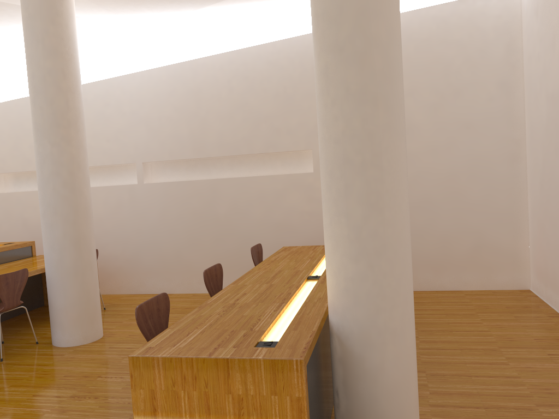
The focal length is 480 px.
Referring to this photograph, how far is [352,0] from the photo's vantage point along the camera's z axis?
2.17 m

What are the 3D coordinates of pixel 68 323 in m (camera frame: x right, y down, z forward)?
(-1.81, 0.98, 4.15)

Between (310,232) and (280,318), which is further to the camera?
(310,232)

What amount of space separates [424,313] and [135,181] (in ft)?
12.7

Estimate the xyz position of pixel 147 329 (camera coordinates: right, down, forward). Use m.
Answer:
(-0.72, 0.65, 2.63)

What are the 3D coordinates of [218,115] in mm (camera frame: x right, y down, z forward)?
(-723, -1103, 5701)

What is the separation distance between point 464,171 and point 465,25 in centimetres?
152

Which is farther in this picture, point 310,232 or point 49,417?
point 310,232

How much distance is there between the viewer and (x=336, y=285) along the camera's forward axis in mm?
2337

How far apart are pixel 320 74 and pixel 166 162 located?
4144mm

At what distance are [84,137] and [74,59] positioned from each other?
67 cm

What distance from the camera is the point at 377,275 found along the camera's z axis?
224 cm

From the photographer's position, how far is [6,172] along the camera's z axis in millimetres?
6385

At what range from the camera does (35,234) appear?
636 cm

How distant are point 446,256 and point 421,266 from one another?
11.5 inches

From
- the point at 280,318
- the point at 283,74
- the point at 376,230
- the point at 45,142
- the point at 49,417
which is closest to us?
the point at 376,230

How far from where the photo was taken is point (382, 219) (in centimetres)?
222

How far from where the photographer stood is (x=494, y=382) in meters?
2.96

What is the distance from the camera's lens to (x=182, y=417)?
2025mm

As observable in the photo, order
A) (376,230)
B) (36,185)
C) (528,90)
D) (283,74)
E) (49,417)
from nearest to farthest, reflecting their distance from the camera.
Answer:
1. (376,230)
2. (49,417)
3. (528,90)
4. (283,74)
5. (36,185)

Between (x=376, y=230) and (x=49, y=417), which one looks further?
(x=49, y=417)

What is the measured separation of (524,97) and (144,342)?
4415mm

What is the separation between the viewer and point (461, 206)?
5190 mm
